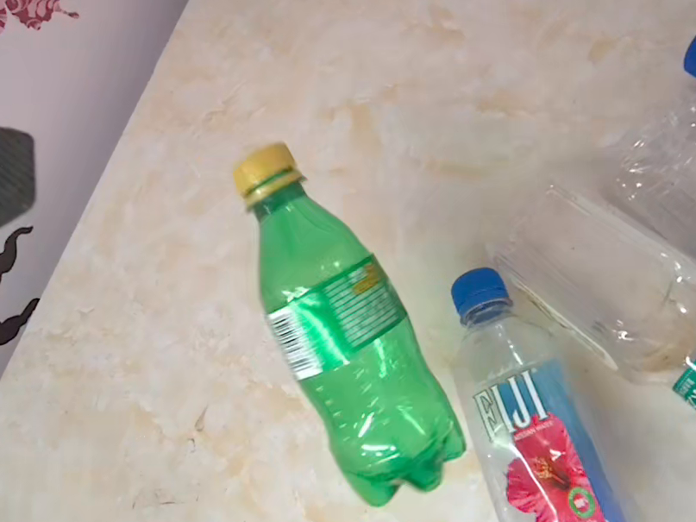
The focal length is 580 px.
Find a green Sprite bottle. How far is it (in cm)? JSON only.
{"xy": [341, 328], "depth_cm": 24.6}
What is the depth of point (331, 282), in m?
0.25
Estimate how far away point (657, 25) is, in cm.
37.5
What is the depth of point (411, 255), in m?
0.41
